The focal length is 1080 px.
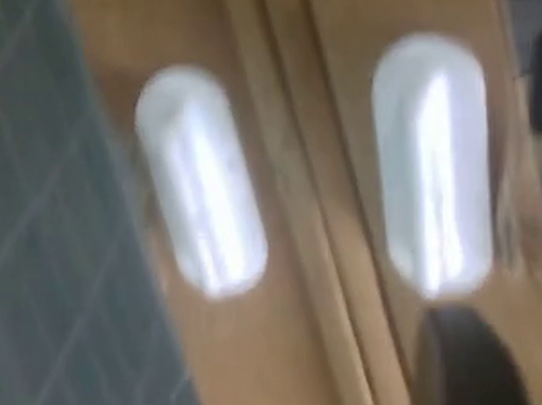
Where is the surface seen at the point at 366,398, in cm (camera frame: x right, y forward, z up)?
(1.6, 19.1, -3.4)

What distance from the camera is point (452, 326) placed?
0.357 feet

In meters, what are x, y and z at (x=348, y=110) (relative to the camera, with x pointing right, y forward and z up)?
(0.012, 0.171, 0.014)

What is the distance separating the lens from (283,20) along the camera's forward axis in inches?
6.65

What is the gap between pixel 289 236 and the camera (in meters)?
0.184

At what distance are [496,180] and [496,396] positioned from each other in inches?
3.17

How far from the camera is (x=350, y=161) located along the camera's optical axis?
175 mm

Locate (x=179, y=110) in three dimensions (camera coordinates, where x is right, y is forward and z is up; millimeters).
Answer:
(-15, 176, 15)

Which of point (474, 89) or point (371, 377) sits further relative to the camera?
point (371, 377)

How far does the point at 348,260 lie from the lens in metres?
0.182

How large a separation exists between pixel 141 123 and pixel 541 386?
0.077 meters

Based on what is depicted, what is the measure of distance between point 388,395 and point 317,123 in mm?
50

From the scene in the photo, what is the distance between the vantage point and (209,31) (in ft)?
0.567

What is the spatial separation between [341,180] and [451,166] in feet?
0.076

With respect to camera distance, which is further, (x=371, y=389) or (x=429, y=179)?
(x=371, y=389)

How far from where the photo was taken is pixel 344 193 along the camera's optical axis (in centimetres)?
17.8

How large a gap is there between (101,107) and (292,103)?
0.033 meters

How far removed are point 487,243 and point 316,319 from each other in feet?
0.114

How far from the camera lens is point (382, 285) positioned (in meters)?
0.181

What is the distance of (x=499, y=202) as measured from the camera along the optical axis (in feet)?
0.557
